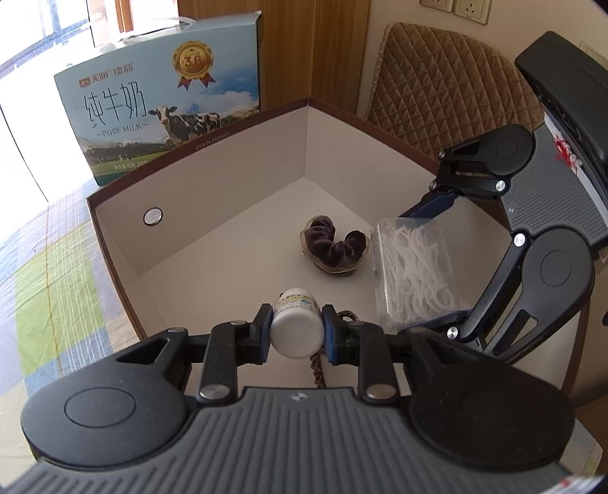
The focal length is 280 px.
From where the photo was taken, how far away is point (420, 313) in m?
0.169

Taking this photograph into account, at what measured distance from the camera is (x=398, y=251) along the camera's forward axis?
0.644 ft

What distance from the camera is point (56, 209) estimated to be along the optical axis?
0.338 metres

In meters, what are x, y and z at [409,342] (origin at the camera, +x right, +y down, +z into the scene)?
(0.039, 0.036, 0.091)

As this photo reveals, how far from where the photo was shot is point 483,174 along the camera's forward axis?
161 millimetres

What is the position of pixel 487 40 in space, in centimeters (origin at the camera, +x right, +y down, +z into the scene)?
(40.9, -43.8, 38.9)

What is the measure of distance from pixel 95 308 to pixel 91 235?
0.117 meters

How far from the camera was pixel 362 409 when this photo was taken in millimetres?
53

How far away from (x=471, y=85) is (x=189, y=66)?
541 mm

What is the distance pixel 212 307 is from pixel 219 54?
266 mm

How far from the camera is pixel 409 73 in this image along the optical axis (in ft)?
1.775

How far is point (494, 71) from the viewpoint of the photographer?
39.2cm

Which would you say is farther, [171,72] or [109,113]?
[109,113]

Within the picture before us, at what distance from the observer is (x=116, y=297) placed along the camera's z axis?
0.259 metres

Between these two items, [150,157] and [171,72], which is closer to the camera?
[171,72]

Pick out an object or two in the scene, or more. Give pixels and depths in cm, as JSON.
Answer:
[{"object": "small white pill bottle", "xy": [296, 327], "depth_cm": 12.8}, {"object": "blue pure-milk carton", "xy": [159, 98], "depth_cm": 27.9}, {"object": "dark brown scrunchie", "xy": [334, 247], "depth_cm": 25.9}, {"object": "open cardboard box", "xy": [212, 182], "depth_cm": 27.0}]

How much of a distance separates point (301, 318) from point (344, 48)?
717mm
